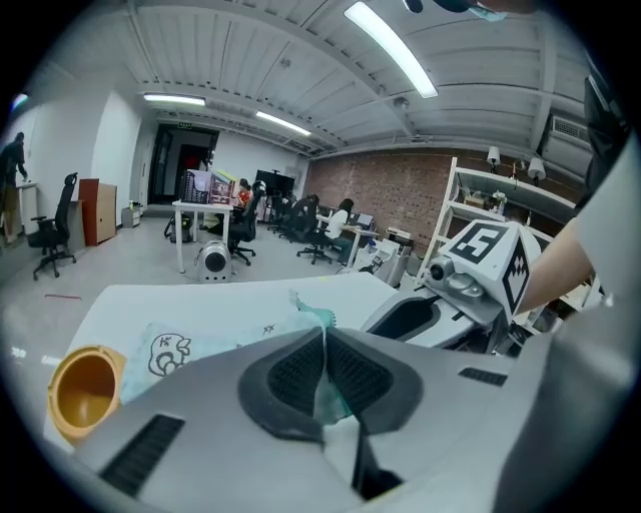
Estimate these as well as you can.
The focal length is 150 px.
> depth from camera for the spot at x=278, y=243
Round it.
3.2 m
> Is the spot at x=432, y=307 more than 0.1 m from where the picture was taken? Reply YES or NO.
YES
> So how much further back is the spot at x=283, y=230 than the spot at x=414, y=300, then? Round it.
4.1 m
> What depth does the camera see the spot at x=313, y=275 at? Round it.
2.2 m
> Identify the one closer to the camera: the spot at x=331, y=191 or the spot at x=386, y=123.
The spot at x=386, y=123
> Estimate the true distance between the spot at x=331, y=191 and the spot at x=386, y=123. Round it.
2.1 m
